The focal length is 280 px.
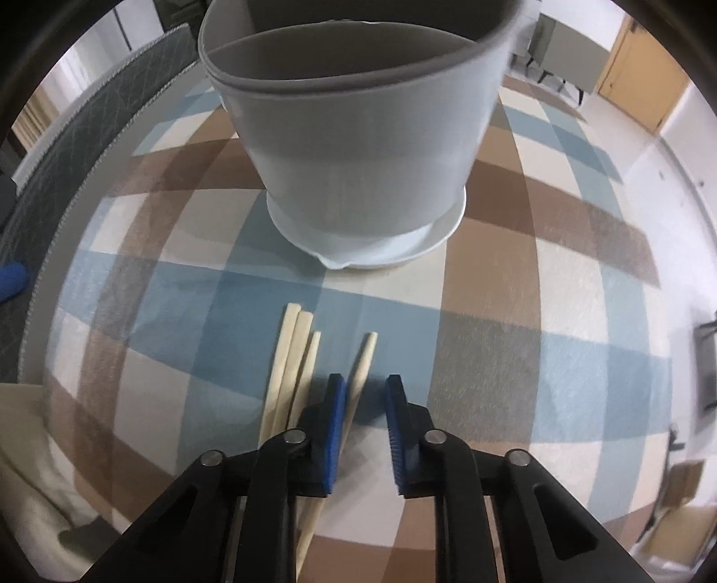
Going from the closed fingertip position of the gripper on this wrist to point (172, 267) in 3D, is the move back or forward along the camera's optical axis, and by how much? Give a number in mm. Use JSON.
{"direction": "forward", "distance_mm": 20}

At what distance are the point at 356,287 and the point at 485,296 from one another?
7.1 centimetres

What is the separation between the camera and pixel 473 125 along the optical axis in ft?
0.228

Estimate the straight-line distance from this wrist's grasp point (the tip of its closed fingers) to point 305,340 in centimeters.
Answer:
3.8

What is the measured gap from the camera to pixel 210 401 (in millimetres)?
125

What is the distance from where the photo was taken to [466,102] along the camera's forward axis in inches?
2.21

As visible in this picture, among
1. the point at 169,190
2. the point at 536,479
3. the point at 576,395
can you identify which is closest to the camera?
the point at 536,479

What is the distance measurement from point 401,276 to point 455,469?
0.102 meters

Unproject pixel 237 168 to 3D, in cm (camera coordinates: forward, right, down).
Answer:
(17.6, -9.9, -11.0)

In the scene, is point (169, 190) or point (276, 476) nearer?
point (276, 476)

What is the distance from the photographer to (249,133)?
7.0 cm

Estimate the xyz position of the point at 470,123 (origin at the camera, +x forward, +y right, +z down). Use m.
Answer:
(0.068, 0.033, -0.059)

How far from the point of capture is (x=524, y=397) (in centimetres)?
12.5

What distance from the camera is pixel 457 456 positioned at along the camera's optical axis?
6.9 cm

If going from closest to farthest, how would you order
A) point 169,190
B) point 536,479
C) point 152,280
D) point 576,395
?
point 536,479 → point 576,395 → point 152,280 → point 169,190

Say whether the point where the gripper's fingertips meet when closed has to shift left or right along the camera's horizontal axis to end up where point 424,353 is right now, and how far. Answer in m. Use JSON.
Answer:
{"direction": "right", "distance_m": 0.027}

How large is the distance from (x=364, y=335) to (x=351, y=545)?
0.111 m

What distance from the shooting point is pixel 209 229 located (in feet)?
0.518

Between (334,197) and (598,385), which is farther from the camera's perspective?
(598,385)

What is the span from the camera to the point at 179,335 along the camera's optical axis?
0.136 metres

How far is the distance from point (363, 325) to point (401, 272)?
0.035m

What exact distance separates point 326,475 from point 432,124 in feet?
0.334

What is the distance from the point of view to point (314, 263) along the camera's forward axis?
148 mm

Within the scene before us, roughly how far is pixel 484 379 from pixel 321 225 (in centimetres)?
10.7

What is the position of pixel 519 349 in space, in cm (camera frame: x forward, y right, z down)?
(13.3, 8.3, 2.0)

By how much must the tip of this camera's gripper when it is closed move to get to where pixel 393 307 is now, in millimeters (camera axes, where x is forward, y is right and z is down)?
(11, 13, -39)

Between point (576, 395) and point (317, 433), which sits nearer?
point (317, 433)
